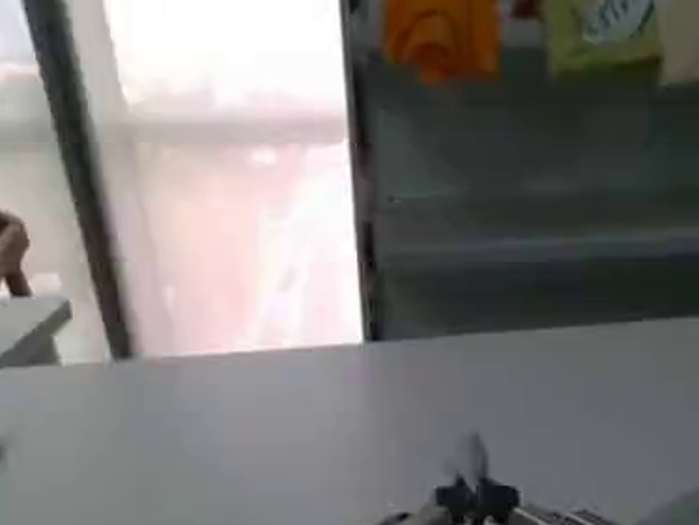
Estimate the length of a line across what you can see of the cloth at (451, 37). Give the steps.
Real size ≈ 18.0 cm
Opposite edges: (384, 37), (498, 37)
Apparent size = 498 − 384 = 114 px
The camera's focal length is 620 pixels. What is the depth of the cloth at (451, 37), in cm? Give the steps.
Depth = focal length × real size / apparent size = 620 × 18.0 / 114 = 97.9 cm
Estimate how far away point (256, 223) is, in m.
1.62
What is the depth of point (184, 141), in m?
1.53
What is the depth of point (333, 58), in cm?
146.2
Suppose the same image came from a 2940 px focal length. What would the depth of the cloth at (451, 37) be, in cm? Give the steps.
Depth = focal length × real size / apparent size = 2940 × 18.0 / 114 = 464.2 cm
